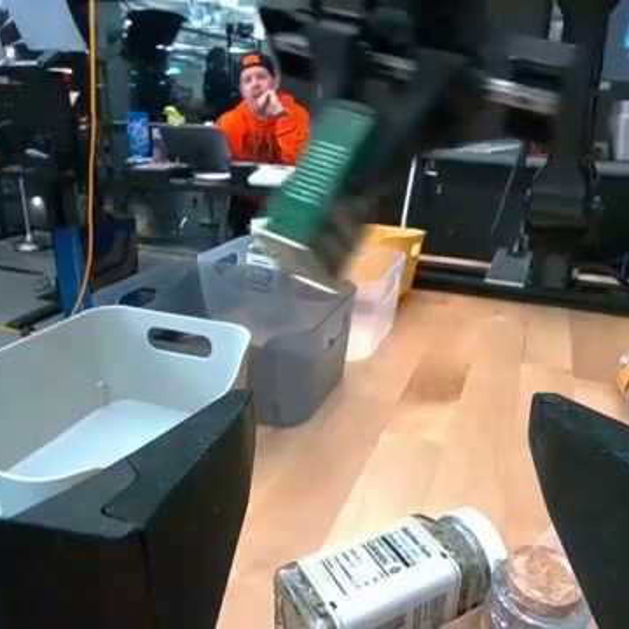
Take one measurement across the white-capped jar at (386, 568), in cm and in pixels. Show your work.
Real size ≈ 10.3 cm
Endpoints: (280, 568), (498, 568)
Size in pixels = 498 - 280 = 218 px
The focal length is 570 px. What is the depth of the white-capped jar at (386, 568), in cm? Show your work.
Depth = focal length * real size / size in pixels = 570 * 10.3 / 218 = 26.9 cm
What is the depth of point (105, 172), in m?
2.37
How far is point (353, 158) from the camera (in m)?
0.28
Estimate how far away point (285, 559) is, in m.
0.31
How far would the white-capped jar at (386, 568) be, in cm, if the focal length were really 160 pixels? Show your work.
Depth = focal length * real size / size in pixels = 160 * 10.3 / 218 = 7.6 cm
